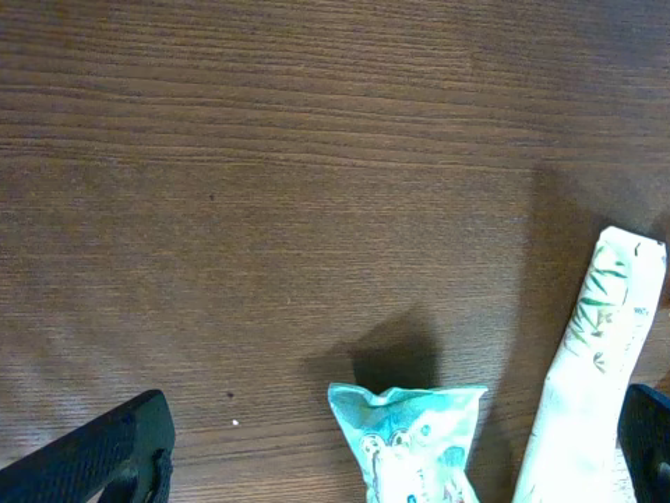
Q: in the gripper's own frame, how should the end effector translate to align with the white Pantene tube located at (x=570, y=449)? I need it in millimetres.
right by 96 mm, down by 136 mm

remaining TCP advance to the white Pantene tube? I need it in millimetres.
106 mm

